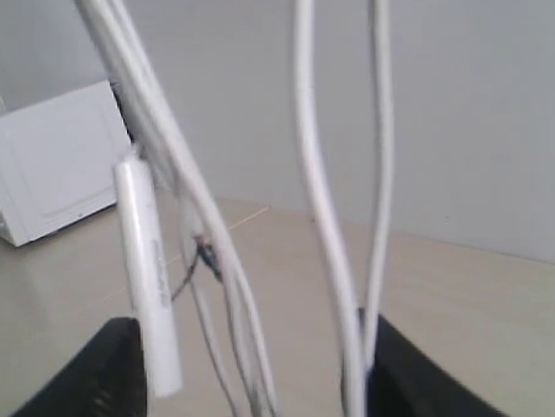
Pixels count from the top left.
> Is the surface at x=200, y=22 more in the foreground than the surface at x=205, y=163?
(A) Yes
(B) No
(A)
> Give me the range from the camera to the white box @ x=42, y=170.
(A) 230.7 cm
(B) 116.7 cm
(B)
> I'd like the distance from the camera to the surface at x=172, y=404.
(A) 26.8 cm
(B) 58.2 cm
(B)
